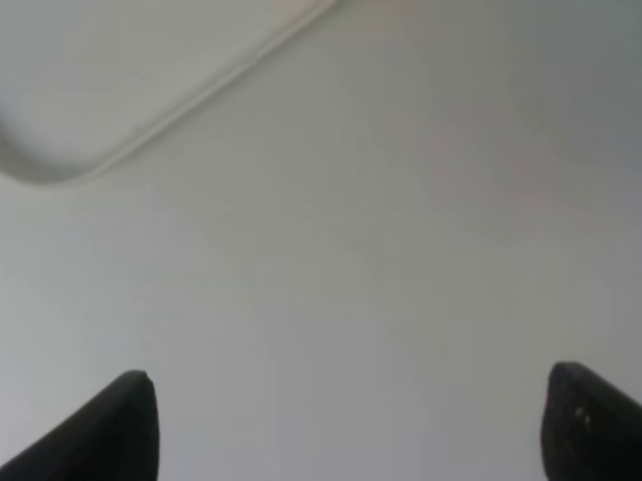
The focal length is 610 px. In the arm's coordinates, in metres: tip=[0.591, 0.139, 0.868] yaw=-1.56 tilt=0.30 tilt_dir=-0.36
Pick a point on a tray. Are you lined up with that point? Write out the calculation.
Tray: at (98, 74)
Spot straight below the gripper: (299, 278)
Gap right in the image ≈ -0.074 m
Gap up in the image ≈ 0.080 m
Image right, in the arm's axes = (cos(yaw), sin(yaw)) = (cos(-1.56), sin(-1.56)) = (0.011, -1.000)
Image up, in the arm's axes = (-sin(yaw), cos(yaw)) = (1.000, 0.011)
Move = gap right · image right + gap up · image up = -0.074 · (0.011, -1.000) + 0.080 · (1.000, 0.011) = (0.079, 0.075) m
Goal = tip + move = (0.591, 0.139) + (0.079, 0.075) = (0.670, 0.214) m
Distance to move = √(0.079² + 0.075²) = 0.109 m
Lined up (within 0.02 m)? 0.109 ≥ 0.02, so no
